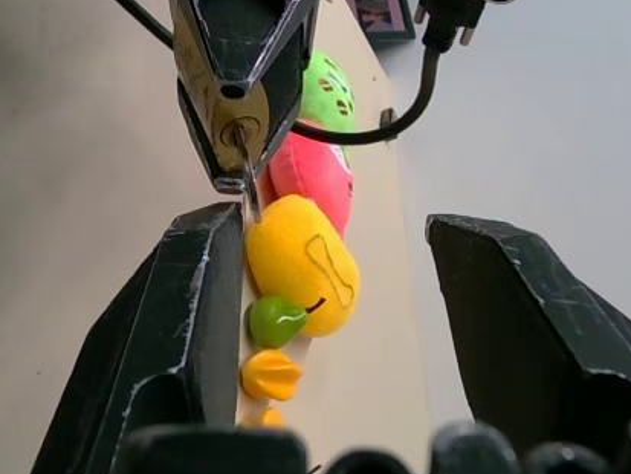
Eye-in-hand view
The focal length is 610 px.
<question>How far does the camera sit from point <42, 315>?
A: 5 in B: 9 in</question>
<answer>B: 9 in</answer>
<question>How far does the camera sit from point <26, 20>?
A: 10 in B: 5 in</question>
<answer>A: 10 in</answer>
<question>Pick the nearer of point <17, 251> and point <277, 58>.
A: point <277, 58> B: point <17, 251></question>
<answer>A: point <277, 58></answer>
<question>Is point <327, 100> more than 40 in from where the picture was taken?
A: No B: Yes</question>
<answer>A: No</answer>
<question>Is point <132, 298> in front of point <280, 61>, as seen from the camera?
A: No B: Yes</question>
<answer>B: Yes</answer>
<question>Based on this photo, what's the distance between point <132, 298> and point <277, 58>?
A: 4 in B: 2 in</question>
<answer>B: 2 in</answer>
<question>Any idea how far point <327, 100> is from point <26, 20>?
A: 11 in B: 6 in</question>
<answer>A: 11 in</answer>
<question>Point <280, 61> is how far from point <17, 251>?
A: 3 in B: 6 in</question>
<answer>B: 6 in</answer>
